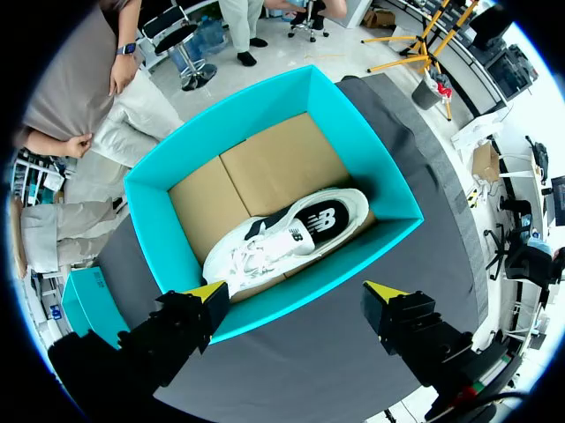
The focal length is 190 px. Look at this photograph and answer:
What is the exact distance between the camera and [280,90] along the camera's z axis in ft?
0.838

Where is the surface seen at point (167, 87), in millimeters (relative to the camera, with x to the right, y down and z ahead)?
(-1317, -1320, 1188)

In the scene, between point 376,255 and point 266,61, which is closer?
point 376,255

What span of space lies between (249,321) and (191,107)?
1.658m

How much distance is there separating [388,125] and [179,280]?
1.775ft

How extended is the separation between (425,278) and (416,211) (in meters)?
0.251

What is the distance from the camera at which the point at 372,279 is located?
346mm

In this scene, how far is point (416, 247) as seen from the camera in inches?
13.97

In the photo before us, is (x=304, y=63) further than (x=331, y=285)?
Yes

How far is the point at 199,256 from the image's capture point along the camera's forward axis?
1.093 ft

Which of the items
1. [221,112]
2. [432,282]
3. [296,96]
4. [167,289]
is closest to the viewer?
[167,289]

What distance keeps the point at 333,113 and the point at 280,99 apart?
3.78 inches

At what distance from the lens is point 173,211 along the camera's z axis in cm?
32.9

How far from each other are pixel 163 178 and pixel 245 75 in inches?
58.51

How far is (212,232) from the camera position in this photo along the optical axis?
0.337 meters

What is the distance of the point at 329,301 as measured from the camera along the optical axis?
34.1 centimetres

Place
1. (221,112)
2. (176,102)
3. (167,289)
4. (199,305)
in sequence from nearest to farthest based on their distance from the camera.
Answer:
1. (199,305)
2. (167,289)
3. (221,112)
4. (176,102)

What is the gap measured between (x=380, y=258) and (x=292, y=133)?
316 mm

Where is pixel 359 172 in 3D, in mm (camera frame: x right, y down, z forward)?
(114, -81, 314)

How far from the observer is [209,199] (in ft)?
1.114

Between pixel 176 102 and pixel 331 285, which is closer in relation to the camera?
pixel 331 285

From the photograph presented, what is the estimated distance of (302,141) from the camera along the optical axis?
0.354 metres

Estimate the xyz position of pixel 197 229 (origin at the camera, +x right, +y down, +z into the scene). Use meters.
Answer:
(-0.200, 0.026, 0.336)
